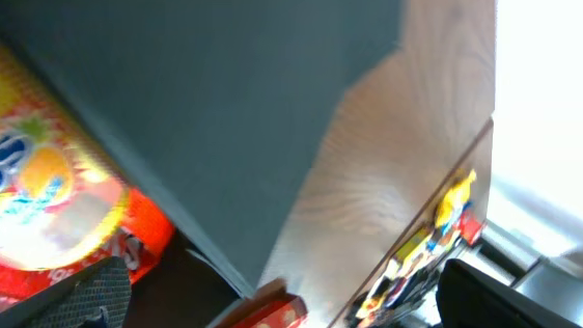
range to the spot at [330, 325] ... 818 millimetres
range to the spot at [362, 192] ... 454 millimetres
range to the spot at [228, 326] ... 403 millimetres
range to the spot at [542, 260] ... 1230 millimetres
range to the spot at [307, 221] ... 394 millimetres
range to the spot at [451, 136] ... 580 millimetres
